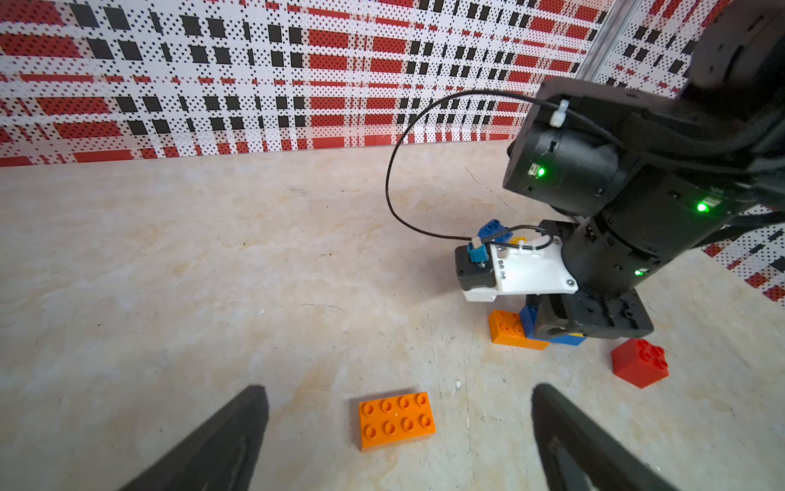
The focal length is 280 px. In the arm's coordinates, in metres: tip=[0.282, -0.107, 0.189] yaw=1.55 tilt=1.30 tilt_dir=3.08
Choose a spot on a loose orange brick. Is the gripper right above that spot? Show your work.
Loose orange brick: at (397, 422)
Going straight down, the gripper lands at: (359, 489)
Gap right in the picture ≈ 0.027 m
Gap up in the picture ≈ 0.039 m
Picture right, in the arm's axes = (cos(yaw), sin(yaw)) = (cos(1.55), sin(1.55)) = (0.021, 1.000)
Picture up, in the arm's axes = (-sin(yaw), cos(yaw)) = (-1.000, 0.021)
Move = gap right × picture right + gap up × picture up = 0.027 × (0.021, 1.000) + 0.039 × (-1.000, 0.021) = (-0.038, 0.028) m
Goal = tip + move = (0.282, -0.107) + (-0.038, 0.028) = (0.244, -0.079) m
Distance to move = √((-0.038)² + 0.028²) = 0.047 m
Lined up (within 0.02 m)? 0.047 ≥ 0.02, so no
